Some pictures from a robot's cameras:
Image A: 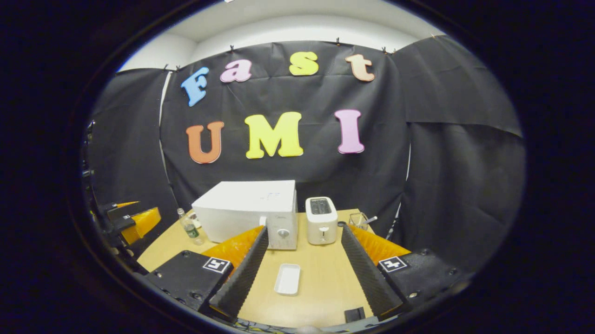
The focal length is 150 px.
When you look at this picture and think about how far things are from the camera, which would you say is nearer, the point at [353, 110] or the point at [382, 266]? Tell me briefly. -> The point at [382, 266].
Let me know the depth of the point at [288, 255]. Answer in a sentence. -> The camera is 52.2 centimeters from the point at [288, 255].
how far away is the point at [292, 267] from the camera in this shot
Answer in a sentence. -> That's 44.1 centimeters.
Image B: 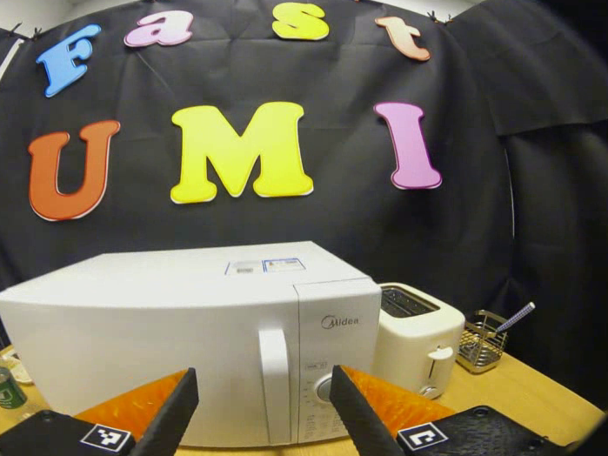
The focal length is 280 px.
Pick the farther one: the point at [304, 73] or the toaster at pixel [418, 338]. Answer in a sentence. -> I think the point at [304, 73].
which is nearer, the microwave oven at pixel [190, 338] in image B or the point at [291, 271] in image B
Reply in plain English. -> The microwave oven at pixel [190, 338] in image B, by the look of it.
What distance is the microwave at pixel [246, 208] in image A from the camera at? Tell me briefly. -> Close to 48.2 centimeters.
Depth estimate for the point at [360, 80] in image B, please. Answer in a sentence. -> I'd say 71.7 centimeters.
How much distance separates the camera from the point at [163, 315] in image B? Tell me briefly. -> Looks like 17.7 centimeters.
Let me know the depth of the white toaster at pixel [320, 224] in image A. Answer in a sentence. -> The white toaster at pixel [320, 224] in image A sits about 54.4 centimeters away.
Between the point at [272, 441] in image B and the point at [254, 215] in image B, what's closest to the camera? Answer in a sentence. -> The point at [272, 441] in image B sits closer.
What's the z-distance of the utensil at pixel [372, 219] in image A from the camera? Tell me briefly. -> Depth: 55.3 centimeters.
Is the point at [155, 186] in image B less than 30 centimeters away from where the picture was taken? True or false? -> False.
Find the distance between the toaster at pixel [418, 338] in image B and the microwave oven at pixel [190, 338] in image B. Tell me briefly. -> roughly 23.9 centimeters
